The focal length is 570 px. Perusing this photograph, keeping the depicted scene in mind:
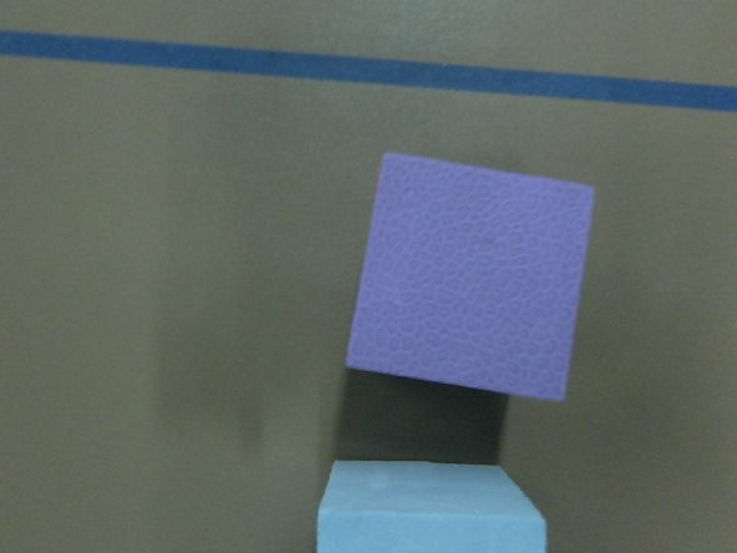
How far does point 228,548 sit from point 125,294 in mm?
102

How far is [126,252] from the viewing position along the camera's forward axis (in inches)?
8.64

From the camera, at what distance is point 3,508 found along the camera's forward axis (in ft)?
0.693

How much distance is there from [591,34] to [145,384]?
221 mm

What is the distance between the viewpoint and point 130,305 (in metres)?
0.218

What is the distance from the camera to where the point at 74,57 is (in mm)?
225

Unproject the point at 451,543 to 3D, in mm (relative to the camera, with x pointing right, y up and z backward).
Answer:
(22, -70, -152)

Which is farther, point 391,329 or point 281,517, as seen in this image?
point 281,517

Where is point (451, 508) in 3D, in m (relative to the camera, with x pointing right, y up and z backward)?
(0.023, -0.064, -0.159)

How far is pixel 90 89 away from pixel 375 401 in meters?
0.166

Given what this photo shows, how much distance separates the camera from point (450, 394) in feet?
0.709

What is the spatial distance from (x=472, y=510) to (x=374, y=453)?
6.2 centimetres

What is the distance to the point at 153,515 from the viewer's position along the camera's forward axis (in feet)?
0.694

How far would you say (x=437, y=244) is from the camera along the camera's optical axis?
0.526 feet

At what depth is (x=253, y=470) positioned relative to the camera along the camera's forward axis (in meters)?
0.213

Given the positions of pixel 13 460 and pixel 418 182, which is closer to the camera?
pixel 418 182

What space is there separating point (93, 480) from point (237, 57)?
17.0 cm

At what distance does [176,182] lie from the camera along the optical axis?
22.2 centimetres

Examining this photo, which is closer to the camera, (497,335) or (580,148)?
(497,335)

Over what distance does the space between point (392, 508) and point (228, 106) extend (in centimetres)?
15.9

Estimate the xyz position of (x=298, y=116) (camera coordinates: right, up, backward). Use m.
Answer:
(-0.028, 0.063, -0.225)
